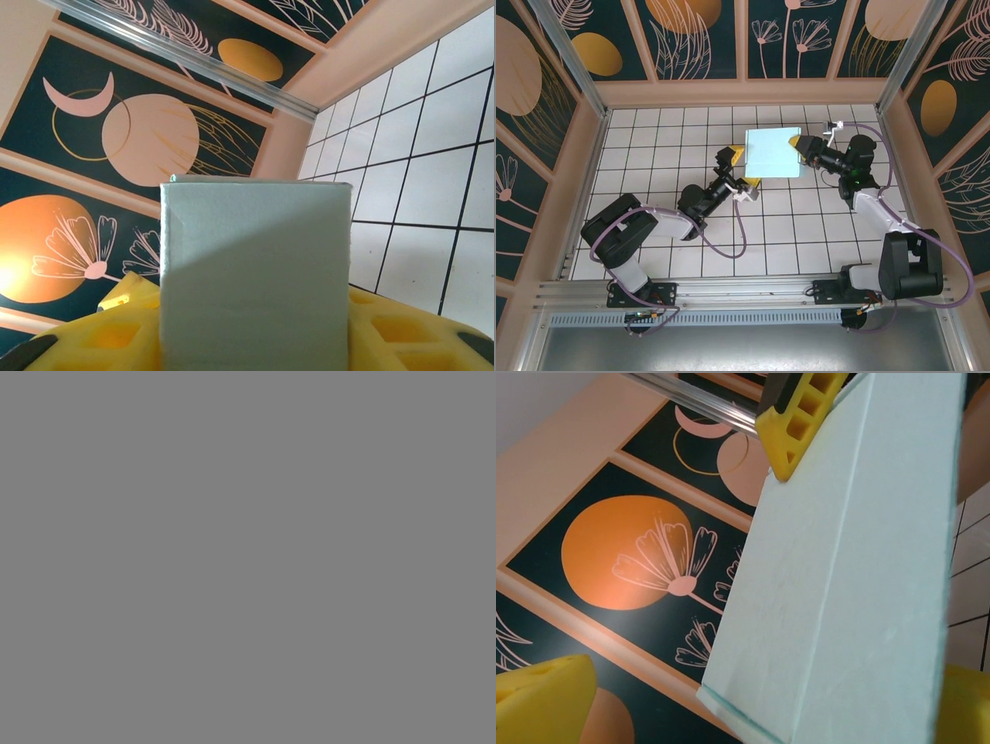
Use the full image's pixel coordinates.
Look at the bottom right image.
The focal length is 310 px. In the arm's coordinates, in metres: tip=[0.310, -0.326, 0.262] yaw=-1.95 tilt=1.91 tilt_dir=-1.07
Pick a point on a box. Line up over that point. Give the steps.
Box: at (844, 566)
Spot straight below the gripper: (778, 691)
Offset right in the image ≈ 0.040 m
Offset up in the image ≈ -0.015 m (measured parallel to the ground, though from here the point appears above the landing spot)
Image right, in the arm's axes = (cos(yaw), sin(yaw)) = (cos(-1.95), sin(-1.95)) = (-0.370, -0.929)
Image up, in the arm's axes = (-sin(yaw), cos(yaw)) = (0.929, -0.370)
Move = offset right · image right + offset up · image up = 0.040 · (-0.370, -0.929) + (-0.015) · (0.929, -0.370) = (-0.029, -0.032) m
New position = tip + move = (0.310, -0.326) + (-0.029, -0.032) = (0.281, -0.358) m
Distance to move = √((-0.029)² + (-0.032)²) = 0.043 m
Lined up already (within 0.02 m)? 0.043 ≥ 0.02, so no
